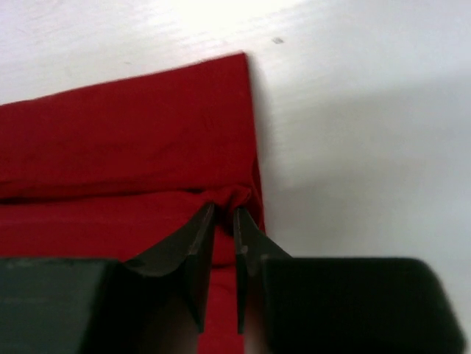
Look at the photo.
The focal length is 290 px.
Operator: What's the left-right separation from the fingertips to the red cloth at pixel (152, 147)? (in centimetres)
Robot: Left: 4.4 cm.
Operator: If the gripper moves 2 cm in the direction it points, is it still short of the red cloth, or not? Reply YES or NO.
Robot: YES.
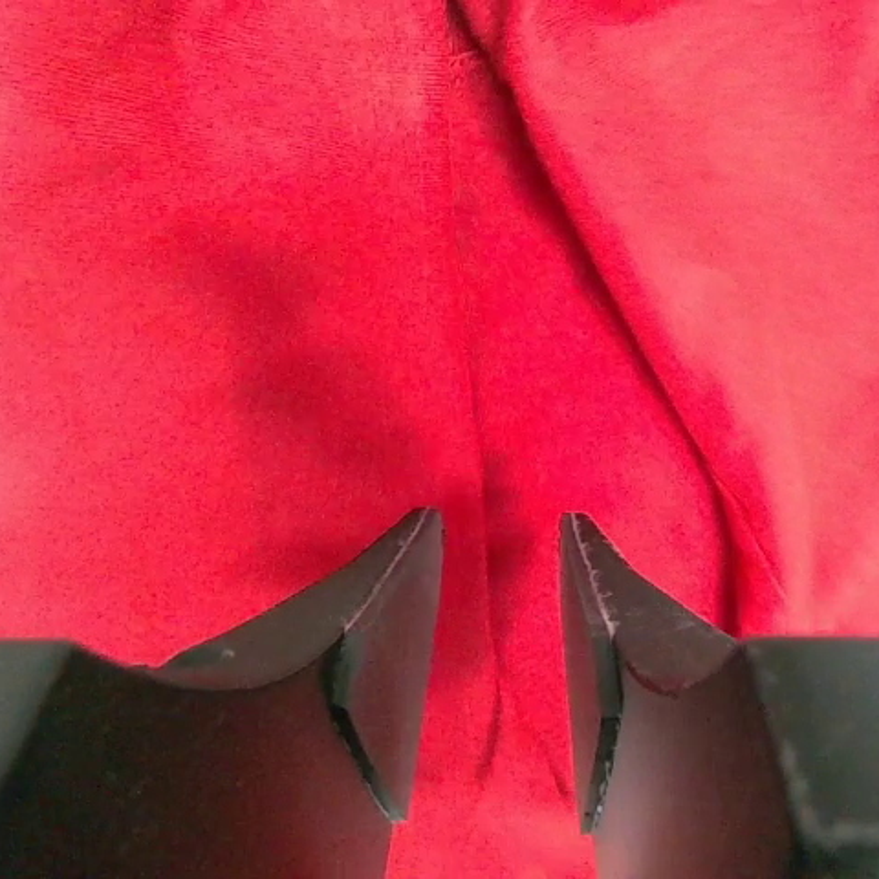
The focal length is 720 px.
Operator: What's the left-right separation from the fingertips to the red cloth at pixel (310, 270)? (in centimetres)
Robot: Left: 3.9 cm.
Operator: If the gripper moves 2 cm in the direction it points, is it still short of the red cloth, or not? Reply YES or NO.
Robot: YES.
